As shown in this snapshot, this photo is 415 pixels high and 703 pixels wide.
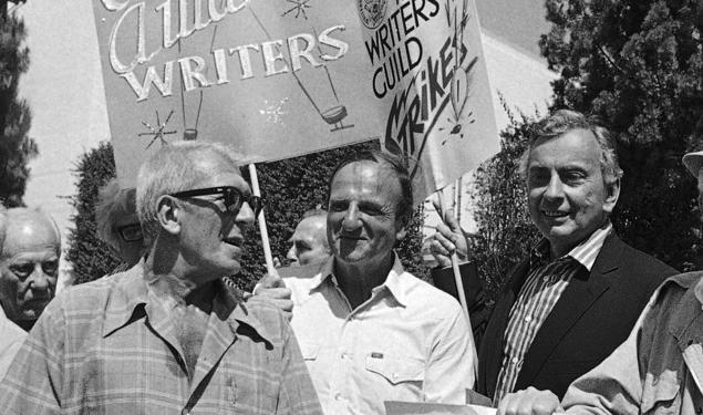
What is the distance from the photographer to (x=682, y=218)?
1853cm

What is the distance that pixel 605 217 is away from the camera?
162 inches

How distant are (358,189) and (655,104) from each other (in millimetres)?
14945

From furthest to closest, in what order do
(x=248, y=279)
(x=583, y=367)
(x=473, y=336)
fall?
(x=248, y=279) → (x=473, y=336) → (x=583, y=367)

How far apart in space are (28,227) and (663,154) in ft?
49.1

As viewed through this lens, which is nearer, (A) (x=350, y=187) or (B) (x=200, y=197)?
(B) (x=200, y=197)

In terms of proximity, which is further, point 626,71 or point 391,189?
point 626,71

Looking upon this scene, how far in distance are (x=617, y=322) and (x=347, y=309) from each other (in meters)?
1.00

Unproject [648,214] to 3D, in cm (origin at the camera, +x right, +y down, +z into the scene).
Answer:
(544, 12, 1897)

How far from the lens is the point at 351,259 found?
12.7 ft

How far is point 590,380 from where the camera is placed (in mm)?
3143

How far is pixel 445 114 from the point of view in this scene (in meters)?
4.62

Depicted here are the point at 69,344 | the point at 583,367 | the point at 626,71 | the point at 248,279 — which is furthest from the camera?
the point at 626,71

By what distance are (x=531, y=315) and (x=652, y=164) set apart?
1469cm

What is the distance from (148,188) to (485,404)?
4.13ft

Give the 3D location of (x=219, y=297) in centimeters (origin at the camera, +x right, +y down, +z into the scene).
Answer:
(-40, 27, 317)

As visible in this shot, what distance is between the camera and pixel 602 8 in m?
19.3

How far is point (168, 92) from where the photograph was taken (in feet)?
14.8

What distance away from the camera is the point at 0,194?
69.5ft

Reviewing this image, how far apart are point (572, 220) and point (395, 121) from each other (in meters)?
1.07

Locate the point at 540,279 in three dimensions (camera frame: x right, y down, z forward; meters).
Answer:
(0.77, 0.29, 4.20)

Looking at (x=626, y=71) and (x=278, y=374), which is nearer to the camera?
(x=278, y=374)

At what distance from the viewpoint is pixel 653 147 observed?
18094 millimetres
